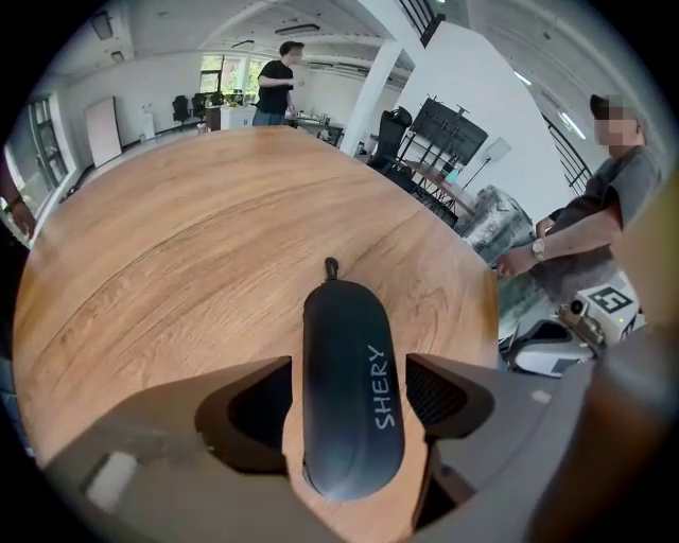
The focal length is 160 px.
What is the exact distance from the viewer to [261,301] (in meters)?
0.146

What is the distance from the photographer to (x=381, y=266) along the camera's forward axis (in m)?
0.226

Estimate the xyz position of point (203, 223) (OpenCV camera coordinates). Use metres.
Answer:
(-0.188, -0.069, 0.168)

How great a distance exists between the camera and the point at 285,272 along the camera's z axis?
6.80 inches

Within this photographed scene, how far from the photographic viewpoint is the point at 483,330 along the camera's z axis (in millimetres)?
231

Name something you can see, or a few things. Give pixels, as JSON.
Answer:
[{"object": "dark zipped glasses case", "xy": [349, 392]}]

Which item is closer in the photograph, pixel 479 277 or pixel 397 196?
pixel 479 277

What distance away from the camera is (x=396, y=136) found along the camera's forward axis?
113.3cm

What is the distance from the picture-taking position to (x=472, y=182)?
202.8 centimetres

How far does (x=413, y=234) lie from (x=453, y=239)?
0.165 metres

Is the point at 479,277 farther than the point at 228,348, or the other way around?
the point at 479,277

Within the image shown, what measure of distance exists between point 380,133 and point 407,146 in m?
1.556

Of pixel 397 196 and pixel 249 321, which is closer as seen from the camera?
pixel 249 321

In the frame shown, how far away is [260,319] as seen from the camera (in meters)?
0.137

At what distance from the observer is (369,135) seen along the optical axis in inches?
98.86

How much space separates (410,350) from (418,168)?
1.369 meters

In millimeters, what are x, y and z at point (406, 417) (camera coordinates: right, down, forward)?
(63, 146, 127)

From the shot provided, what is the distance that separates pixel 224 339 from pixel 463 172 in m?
3.299
